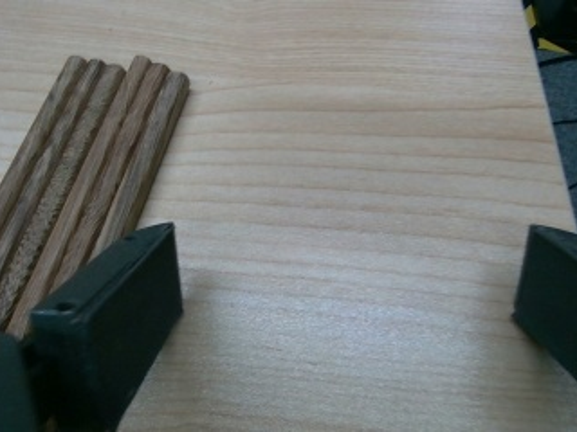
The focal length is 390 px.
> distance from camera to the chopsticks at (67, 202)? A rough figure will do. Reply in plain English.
The depth is 11 centimeters.
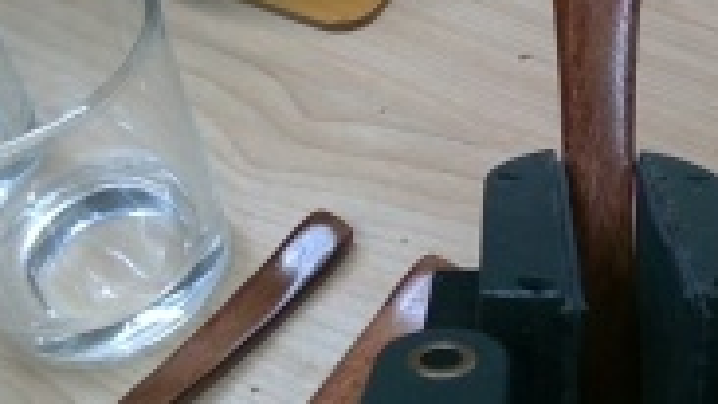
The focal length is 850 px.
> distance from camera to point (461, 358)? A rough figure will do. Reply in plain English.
The depth is 7 centimeters.
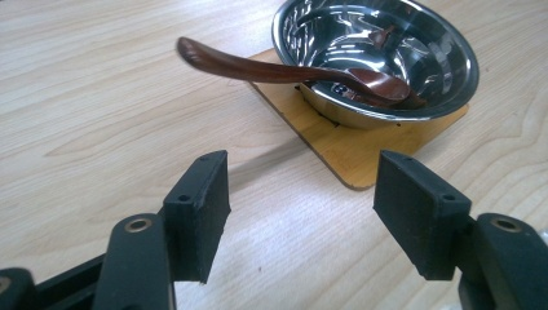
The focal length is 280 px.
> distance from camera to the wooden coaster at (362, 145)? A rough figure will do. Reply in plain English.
The depth is 19 centimeters.
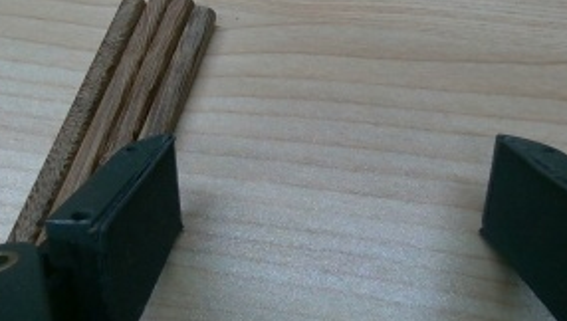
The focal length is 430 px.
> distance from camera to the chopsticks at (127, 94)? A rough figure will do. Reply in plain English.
The depth is 11 centimeters.
